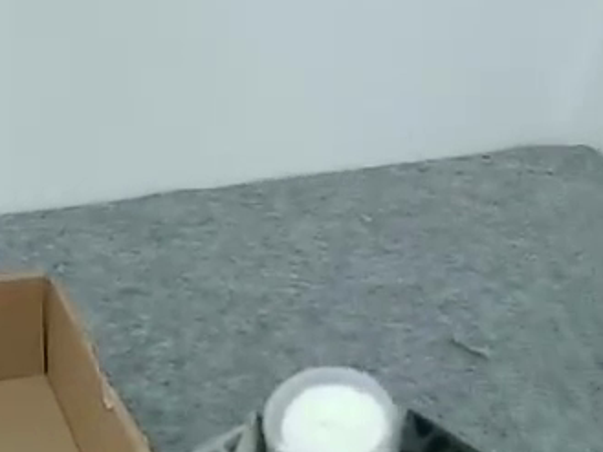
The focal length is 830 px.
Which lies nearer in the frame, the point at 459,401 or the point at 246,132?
the point at 459,401

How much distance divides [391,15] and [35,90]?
238 mm

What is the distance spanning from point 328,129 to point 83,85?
18.0 centimetres

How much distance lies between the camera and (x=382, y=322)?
385mm

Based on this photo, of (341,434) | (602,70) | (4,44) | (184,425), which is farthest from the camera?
(602,70)

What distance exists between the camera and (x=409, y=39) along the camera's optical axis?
59.3 cm

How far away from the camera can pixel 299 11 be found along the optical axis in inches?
21.21

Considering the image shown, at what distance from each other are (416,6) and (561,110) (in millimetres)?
200

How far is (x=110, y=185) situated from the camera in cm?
53.1

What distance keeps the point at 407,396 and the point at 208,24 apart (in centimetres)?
27.3

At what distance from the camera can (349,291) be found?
1.327ft

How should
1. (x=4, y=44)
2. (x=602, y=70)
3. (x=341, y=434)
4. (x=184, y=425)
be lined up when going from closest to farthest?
(x=341, y=434) → (x=184, y=425) → (x=4, y=44) → (x=602, y=70)

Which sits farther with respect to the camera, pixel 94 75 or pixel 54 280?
pixel 94 75

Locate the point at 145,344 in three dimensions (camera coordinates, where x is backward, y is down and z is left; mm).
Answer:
(-357, 51, 67)

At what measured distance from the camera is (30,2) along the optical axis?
456 mm

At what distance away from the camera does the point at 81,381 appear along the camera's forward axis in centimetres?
31.6

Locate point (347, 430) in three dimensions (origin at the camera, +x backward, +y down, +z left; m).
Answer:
(-0.122, 0.031, -0.007)

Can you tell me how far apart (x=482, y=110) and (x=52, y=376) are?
0.435m

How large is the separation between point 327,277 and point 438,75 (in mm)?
264

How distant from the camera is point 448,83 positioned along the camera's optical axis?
0.629 meters

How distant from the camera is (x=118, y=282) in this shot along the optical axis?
397mm

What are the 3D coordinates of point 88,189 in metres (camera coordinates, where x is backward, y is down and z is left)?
(-0.525, -0.022, 0.130)
